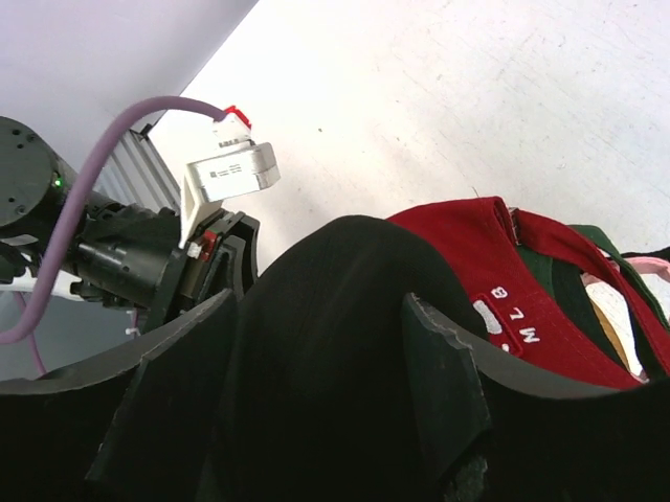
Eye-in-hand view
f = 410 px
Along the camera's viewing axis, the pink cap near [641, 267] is 19.1 centimetres out.
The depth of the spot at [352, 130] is 49.6 centimetres.
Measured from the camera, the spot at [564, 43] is 40.5 centimetres away.
